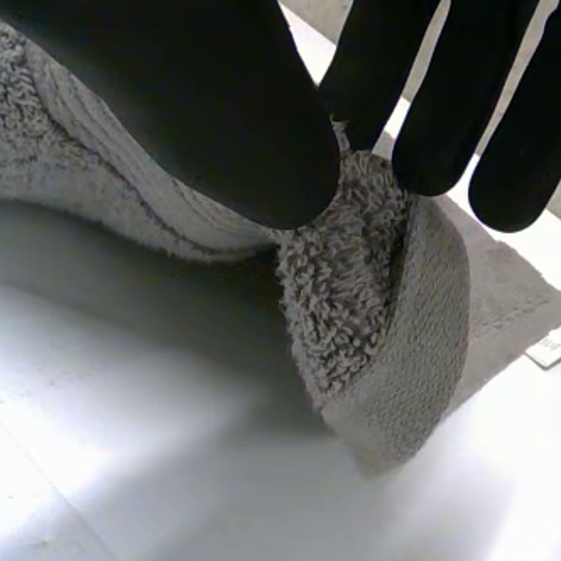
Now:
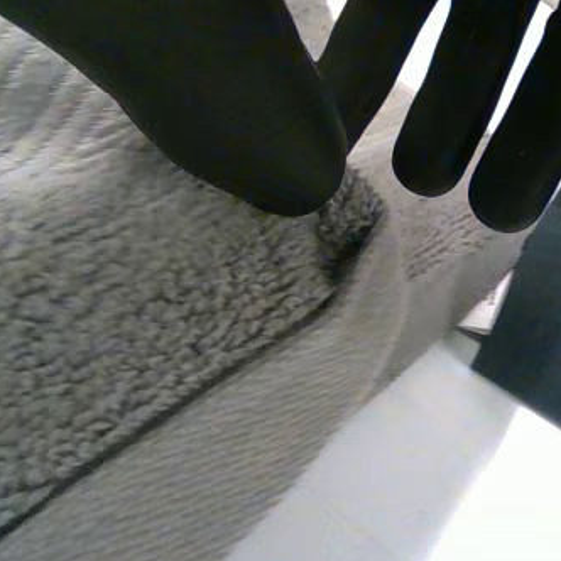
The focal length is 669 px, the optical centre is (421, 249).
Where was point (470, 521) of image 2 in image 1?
out of view
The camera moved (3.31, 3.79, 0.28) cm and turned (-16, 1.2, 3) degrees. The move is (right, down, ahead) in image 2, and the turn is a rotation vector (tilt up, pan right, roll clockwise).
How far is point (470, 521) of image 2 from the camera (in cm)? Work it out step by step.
In image 1: out of view, so can't triangulate
Depth by eye ≈ 16.6 cm
